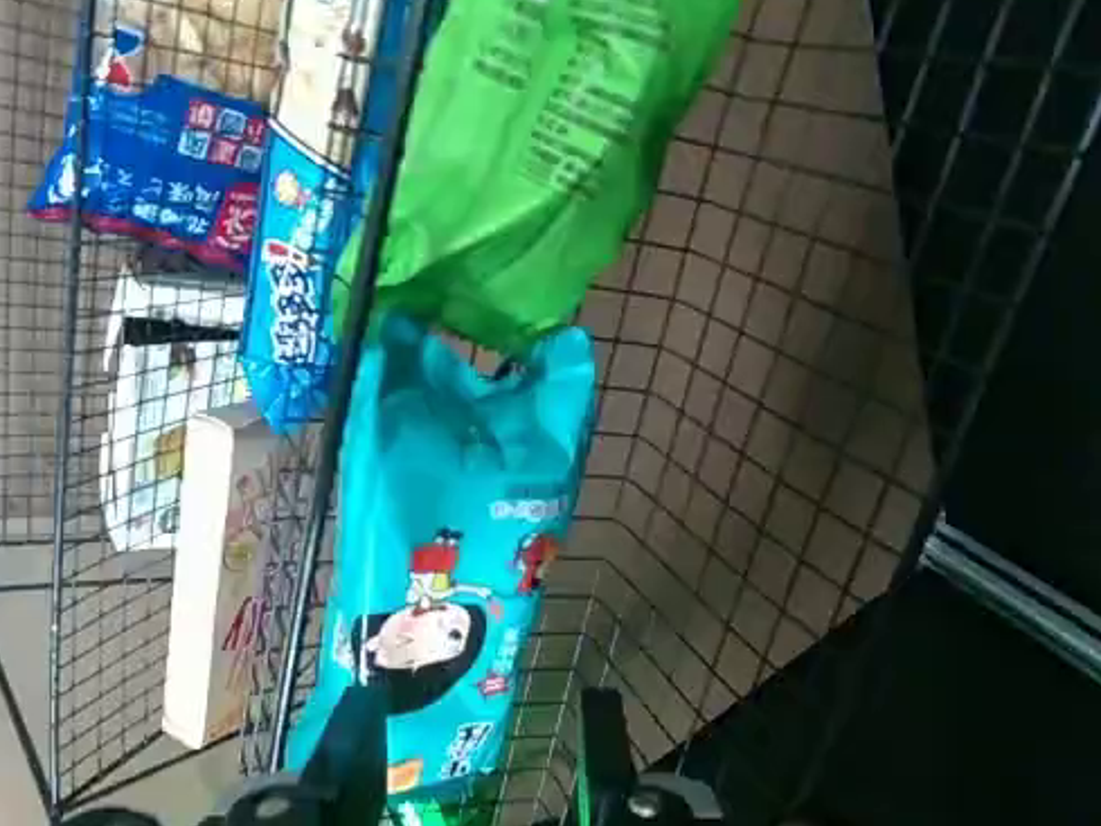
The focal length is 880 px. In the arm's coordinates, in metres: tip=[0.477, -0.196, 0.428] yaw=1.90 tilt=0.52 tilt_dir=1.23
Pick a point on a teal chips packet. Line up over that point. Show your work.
Teal chips packet: at (433, 550)
Going straight down, the gripper lands at: (426, 616)
Offset right in the picture ≈ 0.003 m
Offset up in the picture ≈ 0.016 m
Picture right, in the arm's axes = (cos(yaw), sin(yaw)) = (cos(1.90), sin(1.90)) = (-0.323, 0.946)
Picture up, in the arm's axes = (-sin(yaw), cos(yaw)) = (-0.946, -0.323)
Move = offset right × picture right + offset up × picture up = 0.003 × (-0.323, 0.946) + 0.016 × (-0.946, -0.323) = (-0.016, -0.002) m
Goal = tip + move = (0.477, -0.196) + (-0.016, -0.002) = (0.461, -0.198) m
Distance to move = √((-0.016)² + (-0.002)²) = 0.016 m
Already lined up (within 0.02 m)? 0.016 < 0.02, so yes
